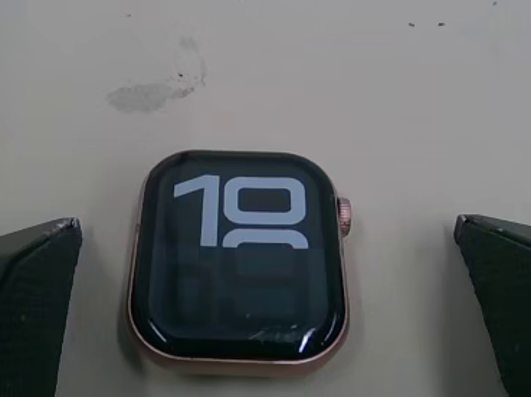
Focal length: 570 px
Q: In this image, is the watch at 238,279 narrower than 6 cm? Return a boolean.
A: True
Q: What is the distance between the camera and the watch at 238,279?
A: 9.0 cm.
